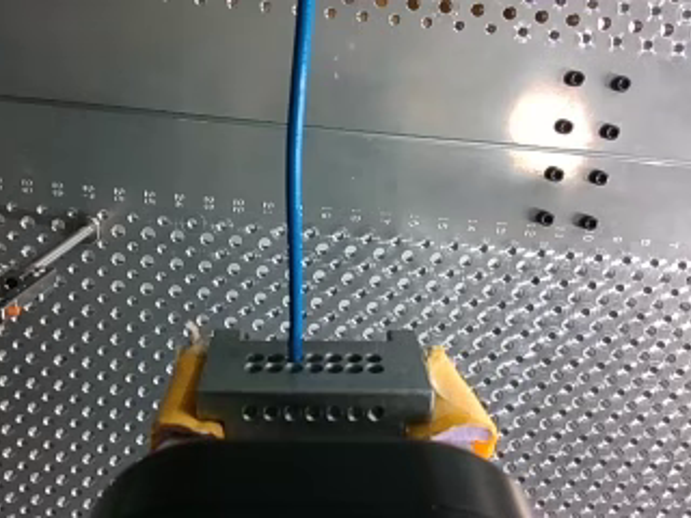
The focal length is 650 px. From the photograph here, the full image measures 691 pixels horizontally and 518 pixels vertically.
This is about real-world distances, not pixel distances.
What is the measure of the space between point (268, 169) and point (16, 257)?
0.604ft

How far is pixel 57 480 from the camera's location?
48.6cm

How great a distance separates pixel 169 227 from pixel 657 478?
0.417 metres

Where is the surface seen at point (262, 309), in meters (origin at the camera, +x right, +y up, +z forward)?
(-0.059, -0.036, 0.457)

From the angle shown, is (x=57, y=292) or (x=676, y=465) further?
(x=676, y=465)

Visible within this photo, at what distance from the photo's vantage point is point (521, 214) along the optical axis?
451mm

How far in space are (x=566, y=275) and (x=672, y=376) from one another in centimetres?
11.7

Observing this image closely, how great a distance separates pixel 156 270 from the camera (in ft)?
1.456

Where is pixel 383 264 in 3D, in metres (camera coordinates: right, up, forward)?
(0.026, -0.004, 0.454)

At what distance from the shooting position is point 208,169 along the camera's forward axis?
428 millimetres

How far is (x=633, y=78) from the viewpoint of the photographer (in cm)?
43.1

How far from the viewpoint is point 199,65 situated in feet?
1.343

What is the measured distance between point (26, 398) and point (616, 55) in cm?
46.6

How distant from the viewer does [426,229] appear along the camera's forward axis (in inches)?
17.69

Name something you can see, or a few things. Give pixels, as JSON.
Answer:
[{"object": "grey connector", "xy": [316, 378]}]

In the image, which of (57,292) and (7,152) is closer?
(7,152)

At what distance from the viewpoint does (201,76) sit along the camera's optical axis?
16.18 inches
